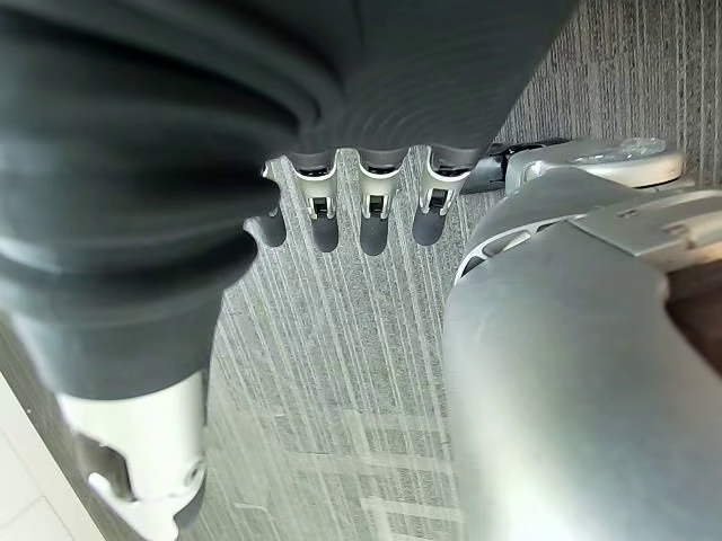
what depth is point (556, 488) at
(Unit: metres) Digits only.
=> 0.082
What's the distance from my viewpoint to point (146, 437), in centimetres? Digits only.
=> 7.0
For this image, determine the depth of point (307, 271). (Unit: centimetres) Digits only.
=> 74.2
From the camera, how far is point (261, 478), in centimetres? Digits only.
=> 106.5
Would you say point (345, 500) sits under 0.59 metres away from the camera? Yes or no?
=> no
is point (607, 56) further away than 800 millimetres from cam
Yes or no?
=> no
